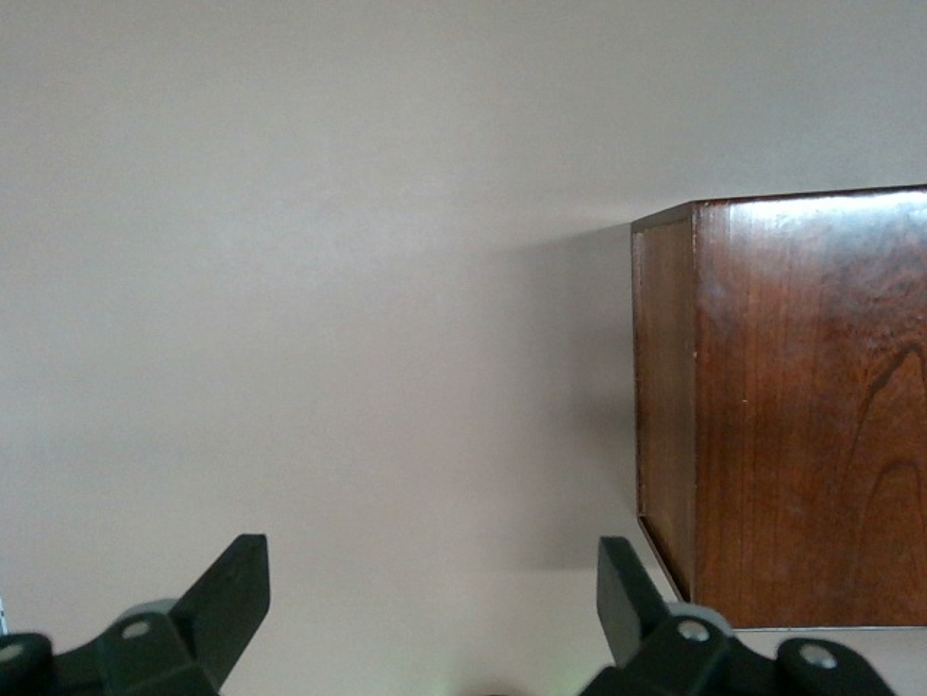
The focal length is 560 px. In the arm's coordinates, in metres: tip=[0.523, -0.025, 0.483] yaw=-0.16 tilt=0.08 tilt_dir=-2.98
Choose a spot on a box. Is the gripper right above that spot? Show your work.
Box: pixel (779, 305)
Where the gripper would land: (491, 359)
Error right in the image ≈ 0.222 m
Error up in the image ≈ 0.065 m
Image right, in the arm's axes = (cos(yaw), sin(yaw)) = (cos(-0.16), sin(-0.16)) = (0.987, -0.159)
Image up, in the arm's axes = (-sin(yaw), cos(yaw)) = (0.159, 0.987)
Move = error right · image right + error up · image up = 0.222 · (0.987, -0.159) + 0.065 · (0.159, 0.987) = (0.229, 0.029) m
Goal = tip + move = (0.523, -0.025) + (0.229, 0.029) = (0.752, 0.004) m
Length of the move = √(0.229² + 0.029²) = 0.231 m
Lined up (within 0.02 m)? 0.231 ≥ 0.02, so no
